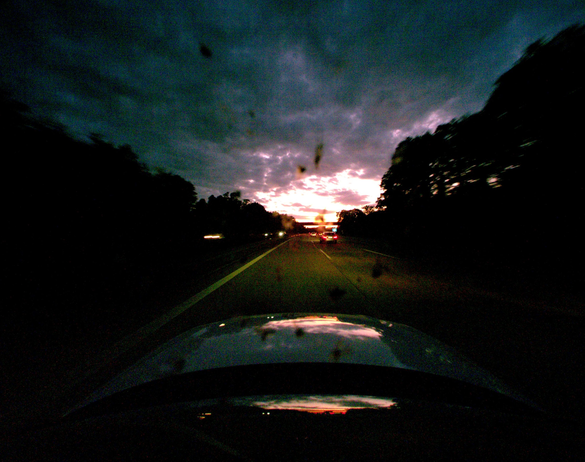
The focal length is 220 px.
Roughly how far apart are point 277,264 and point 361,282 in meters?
4.68

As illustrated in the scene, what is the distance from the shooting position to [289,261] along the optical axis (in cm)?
1078

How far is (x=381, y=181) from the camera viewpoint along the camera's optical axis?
6956 cm

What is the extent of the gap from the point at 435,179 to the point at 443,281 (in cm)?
5377

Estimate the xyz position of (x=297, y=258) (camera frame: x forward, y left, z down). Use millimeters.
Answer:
(11900, -33, 1567)

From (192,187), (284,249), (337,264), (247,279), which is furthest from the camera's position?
(192,187)

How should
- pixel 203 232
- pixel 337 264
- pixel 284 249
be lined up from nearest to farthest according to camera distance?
pixel 337 264 < pixel 284 249 < pixel 203 232

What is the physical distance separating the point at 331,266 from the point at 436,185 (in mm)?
64557

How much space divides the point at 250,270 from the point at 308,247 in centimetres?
1184

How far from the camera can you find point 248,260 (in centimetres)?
1125

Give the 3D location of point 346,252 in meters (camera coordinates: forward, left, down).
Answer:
(15.01, -3.42, 1.57)

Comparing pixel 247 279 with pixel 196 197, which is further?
pixel 196 197

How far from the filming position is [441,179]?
51659 millimetres

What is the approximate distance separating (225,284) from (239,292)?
106 cm

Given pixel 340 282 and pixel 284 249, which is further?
pixel 284 249

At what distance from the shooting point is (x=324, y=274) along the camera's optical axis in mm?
7526

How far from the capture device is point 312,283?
6156 mm

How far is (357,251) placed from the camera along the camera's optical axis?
16129mm

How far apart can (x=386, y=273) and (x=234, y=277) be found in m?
5.17

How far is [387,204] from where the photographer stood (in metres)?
69.7

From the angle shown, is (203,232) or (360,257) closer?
(360,257)

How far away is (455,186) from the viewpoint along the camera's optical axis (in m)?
49.7

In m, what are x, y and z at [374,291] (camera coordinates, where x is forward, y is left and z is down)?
(5.40, -1.93, 1.50)
